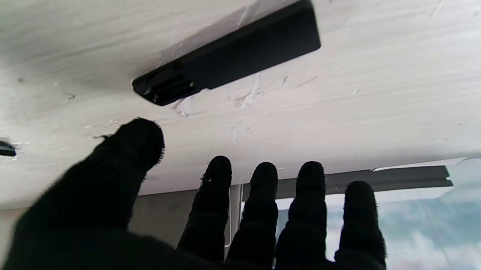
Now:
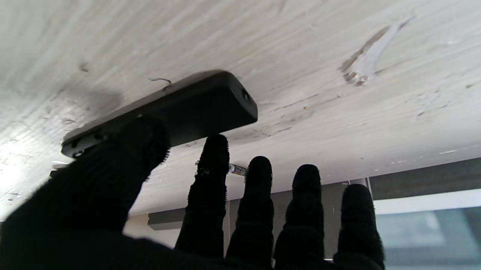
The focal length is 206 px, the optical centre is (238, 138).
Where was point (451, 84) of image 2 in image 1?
[233, 128]
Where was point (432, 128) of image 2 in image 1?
[246, 151]
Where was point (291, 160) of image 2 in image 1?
[168, 161]
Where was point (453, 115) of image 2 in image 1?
[251, 145]
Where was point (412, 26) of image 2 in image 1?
[191, 100]
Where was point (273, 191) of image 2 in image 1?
[166, 190]
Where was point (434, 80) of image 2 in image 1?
[223, 124]
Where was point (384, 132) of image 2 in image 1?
[219, 149]
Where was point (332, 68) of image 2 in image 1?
[163, 109]
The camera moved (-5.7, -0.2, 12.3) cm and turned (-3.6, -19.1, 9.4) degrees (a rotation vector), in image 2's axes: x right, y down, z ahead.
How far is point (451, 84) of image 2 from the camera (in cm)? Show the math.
Match in image 1: (233, 128)
Lens distortion: too large to triangulate
Depth by eye ≈ 12.6 cm
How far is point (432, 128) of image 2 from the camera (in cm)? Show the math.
Match in image 1: (246, 151)
Lens distortion: small
Corrected for the turn = (246, 151) rotated by (3.6, 19.1, -9.4) degrees = (319, 131)
Parallax in x = 319 - 432 = -113 px
Pixels from centre = 319 - 238 = 81 px
Depth = (focal length × move right - pixels from centre × move ahead) / parallax = (206 × (-5.7) - 81 × 12.3) / (-113) = (-1174.2 - 996.3) / (-113) = -2170.5 / (-113) = 19.2 cm
